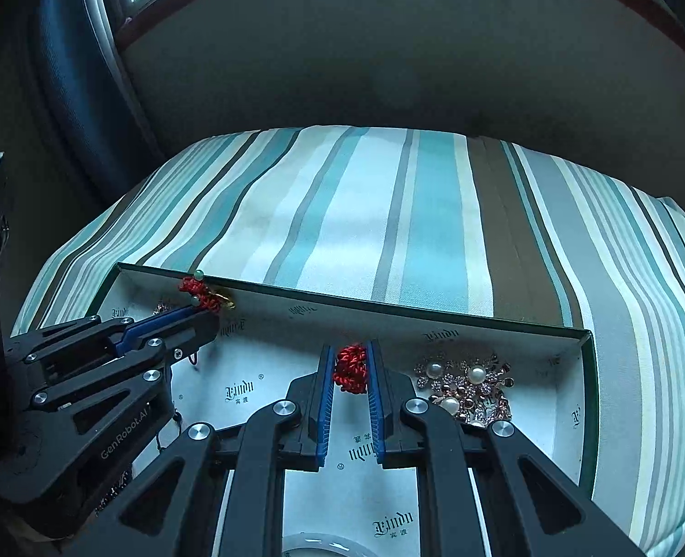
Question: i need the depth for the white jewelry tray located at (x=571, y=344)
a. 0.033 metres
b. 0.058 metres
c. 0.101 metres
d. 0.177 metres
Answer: c

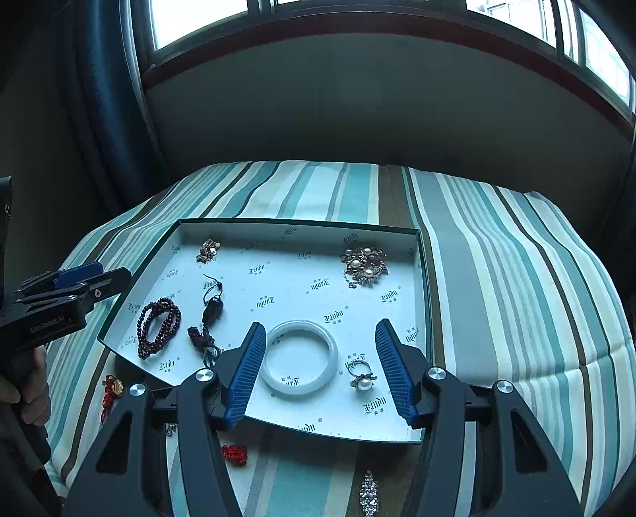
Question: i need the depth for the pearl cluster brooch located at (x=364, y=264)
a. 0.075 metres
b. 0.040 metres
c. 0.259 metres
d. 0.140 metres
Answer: c

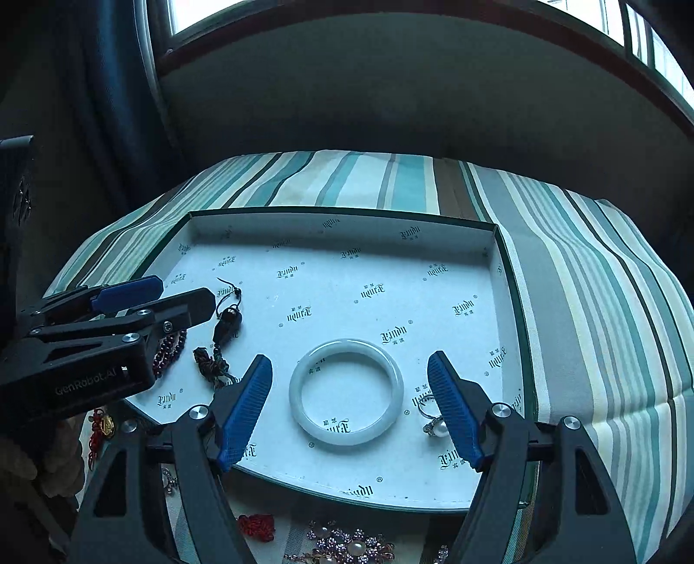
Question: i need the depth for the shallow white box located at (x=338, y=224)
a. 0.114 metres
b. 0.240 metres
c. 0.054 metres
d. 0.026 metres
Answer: b

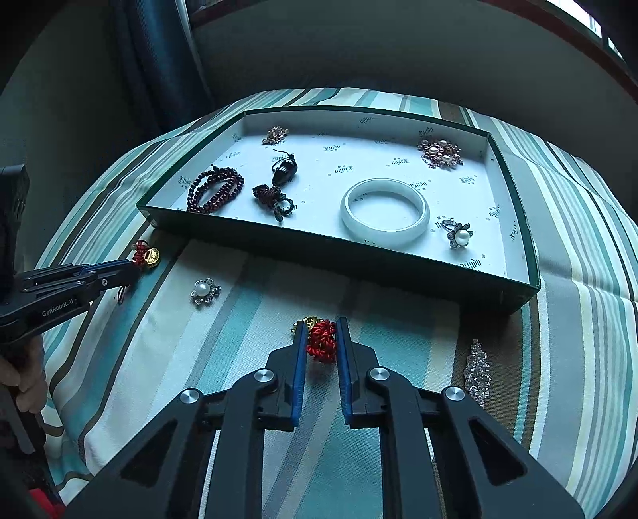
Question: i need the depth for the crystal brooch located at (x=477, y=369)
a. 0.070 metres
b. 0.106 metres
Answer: b

